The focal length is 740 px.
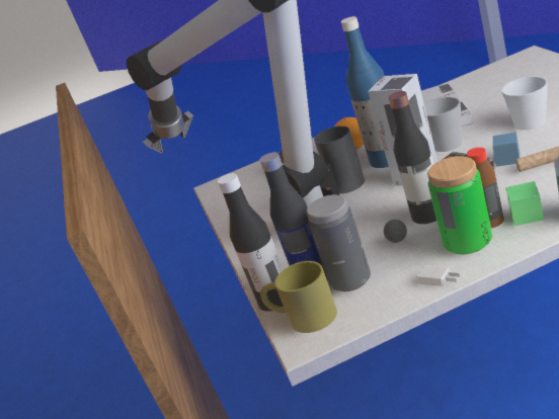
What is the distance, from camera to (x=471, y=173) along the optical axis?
1.097 metres

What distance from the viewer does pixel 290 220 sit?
1.155 meters

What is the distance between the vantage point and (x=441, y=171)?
112.2 cm

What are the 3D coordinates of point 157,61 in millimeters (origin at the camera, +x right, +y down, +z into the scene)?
(-216, -263, 1349)

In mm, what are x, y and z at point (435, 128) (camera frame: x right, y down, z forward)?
(309, -161, 1453)

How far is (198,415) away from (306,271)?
0.325 metres

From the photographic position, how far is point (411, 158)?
1.213 metres

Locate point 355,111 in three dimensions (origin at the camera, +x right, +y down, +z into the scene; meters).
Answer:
(0.152, -0.194, 1.473)

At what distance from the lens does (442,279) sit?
3.606ft

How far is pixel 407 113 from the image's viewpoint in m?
1.195

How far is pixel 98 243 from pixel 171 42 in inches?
18.41

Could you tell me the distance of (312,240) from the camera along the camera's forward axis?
1.183 m

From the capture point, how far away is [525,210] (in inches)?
45.83

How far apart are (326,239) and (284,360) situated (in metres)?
0.191

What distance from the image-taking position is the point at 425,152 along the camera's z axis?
1216 mm
